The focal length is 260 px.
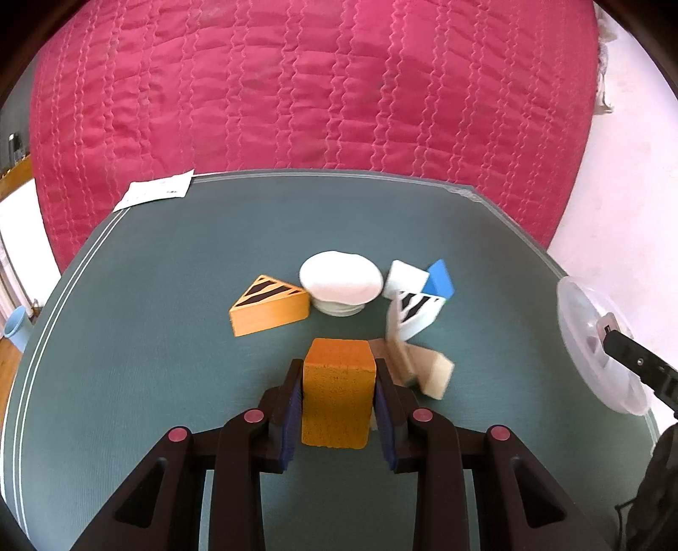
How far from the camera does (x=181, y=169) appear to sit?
0.415 meters

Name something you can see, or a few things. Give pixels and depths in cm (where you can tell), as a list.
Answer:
- green mat [170,339]: 16.9 cm
- bowl [593,348]
- white dome [341,282]: 20.8 cm
- orange wooden block [338,394]: 10.0 cm
- red quilted bed cover [318,93]: 38.4 cm
- blue tile [441,282]: 23.6 cm

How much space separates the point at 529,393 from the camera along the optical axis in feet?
0.557

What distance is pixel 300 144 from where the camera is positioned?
0.448 m

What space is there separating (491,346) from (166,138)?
0.624 m

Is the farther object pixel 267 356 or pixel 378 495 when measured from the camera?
pixel 267 356

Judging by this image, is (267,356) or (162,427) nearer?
(162,427)

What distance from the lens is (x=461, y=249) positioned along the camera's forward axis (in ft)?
1.051

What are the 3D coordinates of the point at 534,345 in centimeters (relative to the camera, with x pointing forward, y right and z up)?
(21.1, 20.2, -4.9)

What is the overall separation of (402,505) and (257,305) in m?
0.157

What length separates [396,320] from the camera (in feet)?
0.574

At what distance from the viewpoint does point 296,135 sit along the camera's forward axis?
0.434 m

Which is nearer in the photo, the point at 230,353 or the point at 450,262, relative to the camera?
the point at 230,353

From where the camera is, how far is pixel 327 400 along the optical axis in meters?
0.101

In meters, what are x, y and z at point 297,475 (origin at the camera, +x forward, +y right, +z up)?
(0.119, -0.023, -0.099)

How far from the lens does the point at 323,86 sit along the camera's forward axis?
1.230 ft

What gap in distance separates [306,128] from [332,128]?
2.02 inches

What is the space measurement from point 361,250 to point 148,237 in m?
0.271
